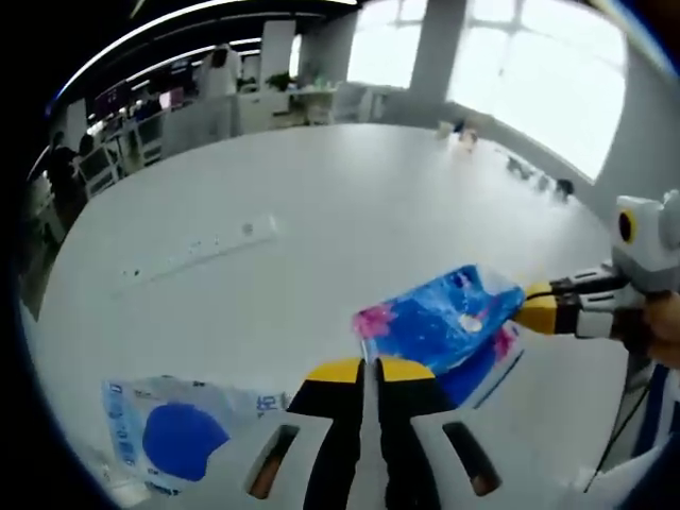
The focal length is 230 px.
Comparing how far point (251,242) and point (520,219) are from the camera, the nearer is point (251,242).
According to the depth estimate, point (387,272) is 27.3 cm from the camera.
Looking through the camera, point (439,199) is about 42.6 cm away.
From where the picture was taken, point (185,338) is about 17.2 cm away.
